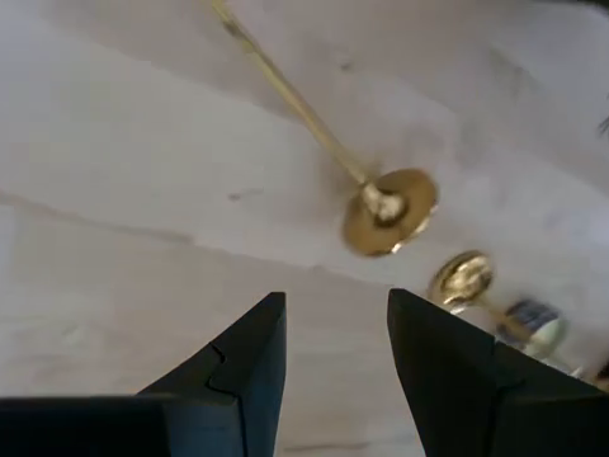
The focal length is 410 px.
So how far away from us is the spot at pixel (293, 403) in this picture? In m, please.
Along the camera's viewing axis, the spot at pixel (293, 403) is 0.366 m out.
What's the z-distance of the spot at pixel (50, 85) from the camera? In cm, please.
The distance between the lens and the spot at pixel (50, 85) is 19.1 cm.
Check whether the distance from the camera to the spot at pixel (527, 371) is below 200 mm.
Yes.
